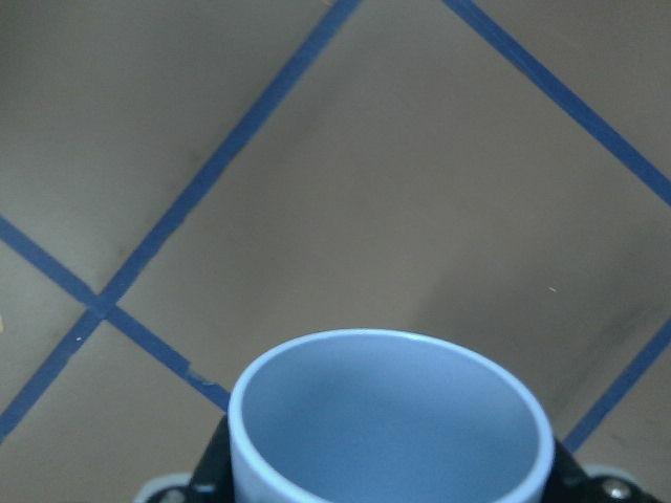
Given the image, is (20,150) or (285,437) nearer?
(285,437)

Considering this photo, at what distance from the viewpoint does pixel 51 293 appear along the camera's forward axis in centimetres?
25.2

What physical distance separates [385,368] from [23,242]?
0.203m

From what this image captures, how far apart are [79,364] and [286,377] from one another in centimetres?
15.8

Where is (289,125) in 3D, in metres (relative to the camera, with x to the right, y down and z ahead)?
(-0.024, -0.066, 0.249)

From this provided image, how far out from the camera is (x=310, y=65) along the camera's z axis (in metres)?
0.247

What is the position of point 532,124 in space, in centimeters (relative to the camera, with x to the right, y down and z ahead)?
(10.1, -6.7, 25.3)

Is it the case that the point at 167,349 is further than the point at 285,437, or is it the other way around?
the point at 167,349

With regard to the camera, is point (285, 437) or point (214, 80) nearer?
point (285, 437)

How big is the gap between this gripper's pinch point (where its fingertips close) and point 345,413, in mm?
10

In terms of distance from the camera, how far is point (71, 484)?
26.1 cm

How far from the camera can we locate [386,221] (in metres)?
0.255

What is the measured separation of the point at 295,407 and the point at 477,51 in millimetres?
198

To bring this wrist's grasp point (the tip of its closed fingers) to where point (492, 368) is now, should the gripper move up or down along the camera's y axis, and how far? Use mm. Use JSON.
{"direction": "up", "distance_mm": 22}

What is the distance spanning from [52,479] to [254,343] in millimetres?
132

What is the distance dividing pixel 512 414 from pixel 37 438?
0.247 meters

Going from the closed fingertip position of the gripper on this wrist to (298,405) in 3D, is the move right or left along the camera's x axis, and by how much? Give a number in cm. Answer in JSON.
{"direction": "left", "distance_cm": 2.5}

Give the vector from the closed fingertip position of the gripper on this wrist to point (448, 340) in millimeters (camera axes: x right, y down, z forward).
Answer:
(47, -11, 101)

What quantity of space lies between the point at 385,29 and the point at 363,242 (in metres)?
0.109

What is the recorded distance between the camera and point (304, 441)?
129 mm

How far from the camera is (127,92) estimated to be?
0.245 metres

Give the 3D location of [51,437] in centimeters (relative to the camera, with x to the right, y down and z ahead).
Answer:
(-15.2, 9.8, 25.8)

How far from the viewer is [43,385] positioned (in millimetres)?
256

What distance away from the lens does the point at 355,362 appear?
0.529 feet

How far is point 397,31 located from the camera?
247 millimetres
